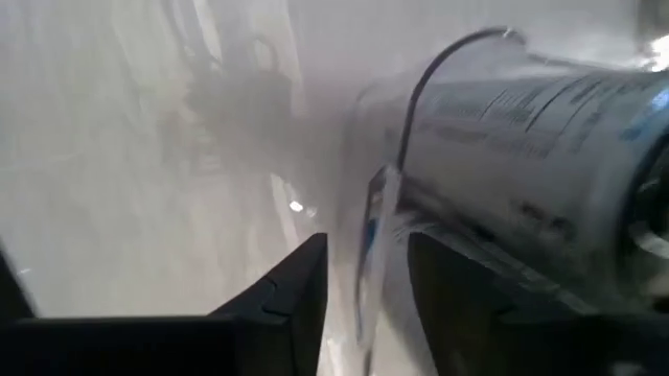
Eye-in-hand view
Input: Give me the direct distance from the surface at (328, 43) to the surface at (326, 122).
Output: 4.6 cm
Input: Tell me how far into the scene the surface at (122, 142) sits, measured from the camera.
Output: 18.6 cm
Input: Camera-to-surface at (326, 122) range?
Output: 21.0 cm
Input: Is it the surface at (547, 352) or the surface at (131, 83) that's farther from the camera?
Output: the surface at (131, 83)
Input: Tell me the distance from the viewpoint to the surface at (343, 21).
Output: 19.7 cm
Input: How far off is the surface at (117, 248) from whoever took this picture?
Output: 20.0 cm
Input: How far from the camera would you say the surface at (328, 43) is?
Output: 19.8 cm
